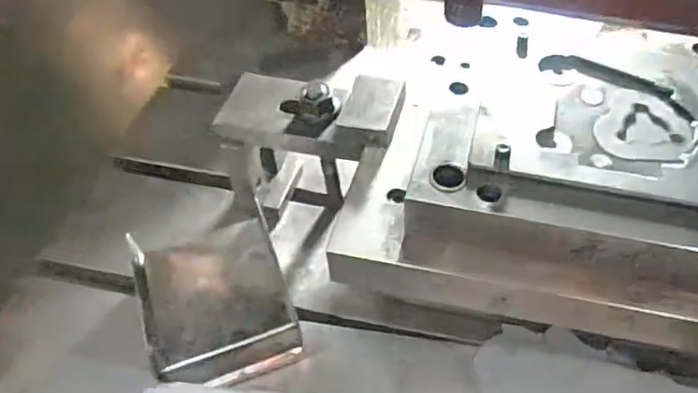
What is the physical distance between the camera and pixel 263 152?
708mm

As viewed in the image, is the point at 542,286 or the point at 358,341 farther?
the point at 358,341

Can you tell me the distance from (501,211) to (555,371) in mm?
185

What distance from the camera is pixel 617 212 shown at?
46.4 cm

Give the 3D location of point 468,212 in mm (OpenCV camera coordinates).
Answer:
(96, 13, 478)

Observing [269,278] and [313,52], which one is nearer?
[269,278]

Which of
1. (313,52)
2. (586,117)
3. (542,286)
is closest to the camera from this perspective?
(542,286)

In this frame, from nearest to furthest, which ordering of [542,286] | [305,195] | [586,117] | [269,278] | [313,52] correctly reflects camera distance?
[542,286]
[586,117]
[269,278]
[305,195]
[313,52]

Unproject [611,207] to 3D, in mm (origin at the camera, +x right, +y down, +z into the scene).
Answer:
(210, 8, 466)

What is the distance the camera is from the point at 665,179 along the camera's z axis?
1.539 feet

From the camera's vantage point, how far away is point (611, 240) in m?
0.458

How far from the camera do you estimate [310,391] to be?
57.8cm

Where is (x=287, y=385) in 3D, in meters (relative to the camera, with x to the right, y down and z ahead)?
(-0.056, 0.179, 0.583)

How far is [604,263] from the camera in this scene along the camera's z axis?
1.520ft

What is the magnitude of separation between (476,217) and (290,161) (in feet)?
1.096

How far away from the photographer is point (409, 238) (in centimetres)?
50.4

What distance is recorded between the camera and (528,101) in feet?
1.763

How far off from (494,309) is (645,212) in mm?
144

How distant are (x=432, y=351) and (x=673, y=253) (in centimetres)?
25.0

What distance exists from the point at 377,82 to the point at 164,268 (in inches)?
11.13

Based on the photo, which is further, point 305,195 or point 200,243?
point 305,195

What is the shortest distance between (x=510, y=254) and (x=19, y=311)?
52.3 cm

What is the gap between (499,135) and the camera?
509mm
